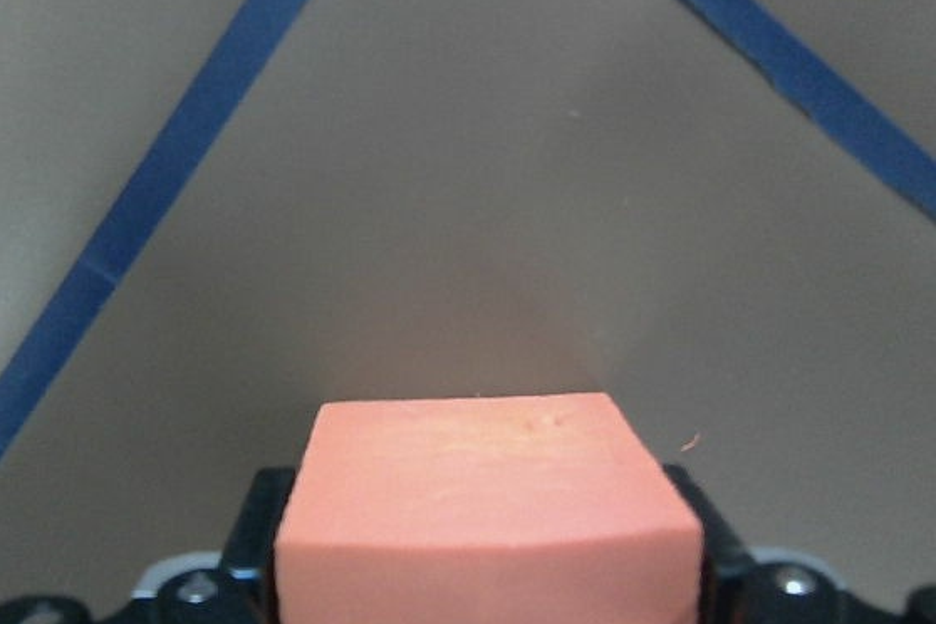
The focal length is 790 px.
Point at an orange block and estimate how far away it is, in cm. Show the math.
Pixel: (490, 556)
Opposite edges: (277, 556), (698, 556)
Size in pixels = 698 − 277 = 421 px
Actual size ≈ 6.2 cm
Depth = focal length × actual size / size in pixels = 790 × 6.2 / 421 = 11.6 cm
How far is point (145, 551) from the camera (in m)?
0.180
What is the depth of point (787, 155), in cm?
16.2
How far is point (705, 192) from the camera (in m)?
0.163
